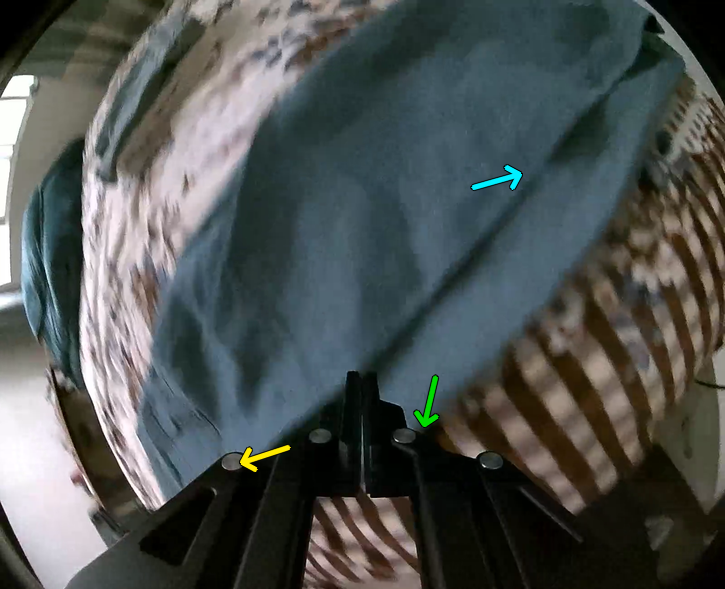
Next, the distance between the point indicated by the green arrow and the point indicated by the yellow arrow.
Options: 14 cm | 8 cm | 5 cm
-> 14 cm
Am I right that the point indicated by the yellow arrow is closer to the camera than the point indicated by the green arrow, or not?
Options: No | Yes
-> Yes
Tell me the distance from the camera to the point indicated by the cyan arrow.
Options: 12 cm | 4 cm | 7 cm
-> 12 cm
